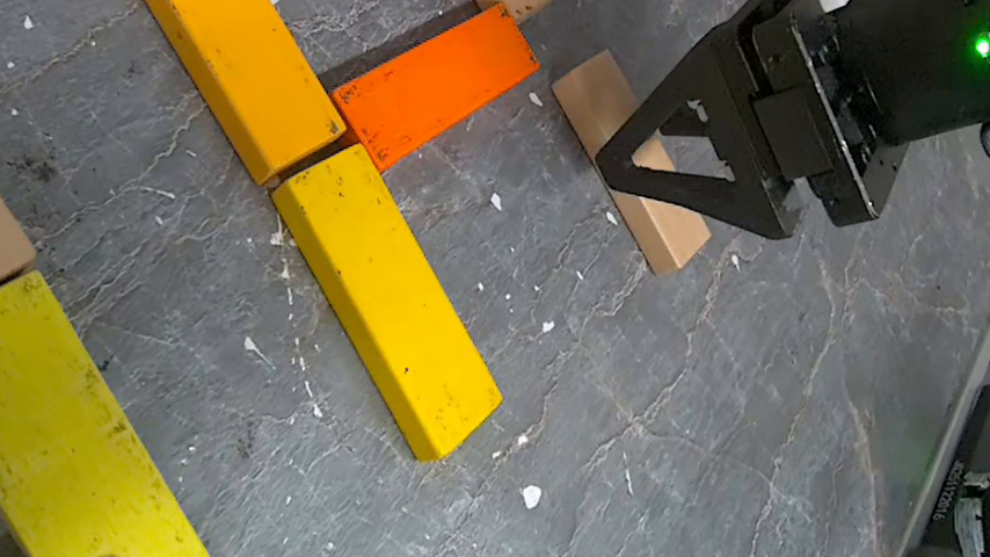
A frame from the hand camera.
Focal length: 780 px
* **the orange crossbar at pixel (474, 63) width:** 3cm.
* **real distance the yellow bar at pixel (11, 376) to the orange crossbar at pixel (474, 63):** 17cm.
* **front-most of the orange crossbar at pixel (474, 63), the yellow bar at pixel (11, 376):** The yellow bar.
